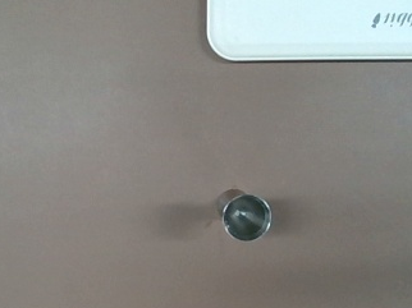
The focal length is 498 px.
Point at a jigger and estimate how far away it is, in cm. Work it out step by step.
Location: (244, 218)
Edges: (219, 215), (270, 215)
Apparent size = 270 − 219 = 51 px
Real size ≈ 5.1 cm
Distance = focal length × real size / apparent size = 498 × 5.1 / 51 = 49.8 cm
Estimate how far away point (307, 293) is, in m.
0.62
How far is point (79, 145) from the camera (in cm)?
60.8
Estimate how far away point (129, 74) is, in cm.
59.3
